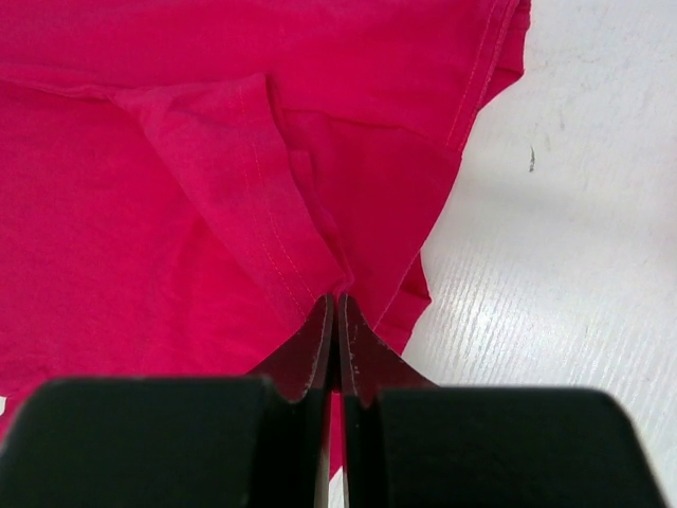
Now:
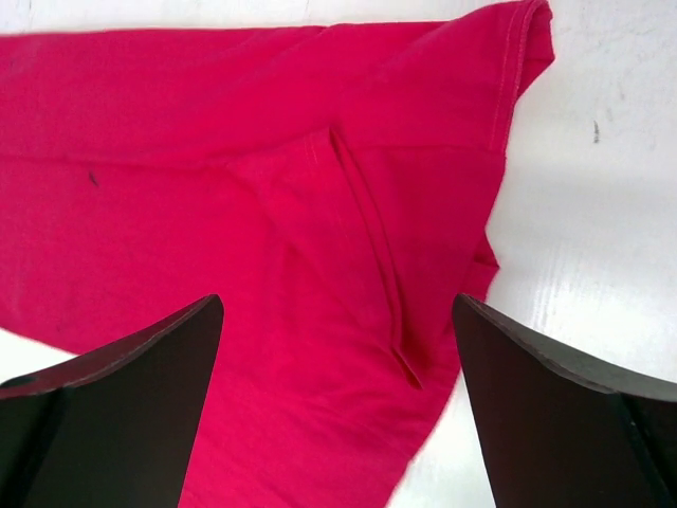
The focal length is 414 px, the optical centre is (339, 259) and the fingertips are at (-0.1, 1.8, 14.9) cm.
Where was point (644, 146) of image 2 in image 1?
[577, 184]
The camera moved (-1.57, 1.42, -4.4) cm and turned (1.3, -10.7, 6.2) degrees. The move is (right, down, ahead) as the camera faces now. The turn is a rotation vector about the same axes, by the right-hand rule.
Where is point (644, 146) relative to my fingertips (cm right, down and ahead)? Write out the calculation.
Same point in image 1: (577, 184)
Lens distortion: small
With the camera's turn undone = (577, 184) rotated by (-1.3, 10.7, -6.2) degrees = (681, 151)
Disparity in x = 681 - 644 = 37 px
Pixels from centre = 681 - 339 = 342 px
Depth = (focal length · move right - pixels from centre · move ahead) / disparity = (414 · (-1.57) - 342 · (-4.4)) / 37 = (-649.98 - (-1504.8)) / 37 = 854.82 / 37 = 23.1 cm
Right of the camera ≈ 17.3 cm
Down from the camera ≈ -6.4 cm
Offset = (right, down, depth) - fingertips = (17.3, -6.4, 23.1) - (-0.1, 1.8, 14.9) = (17.4, -8.2, 8.2) cm
Would the fingertips close on that exact spot? no
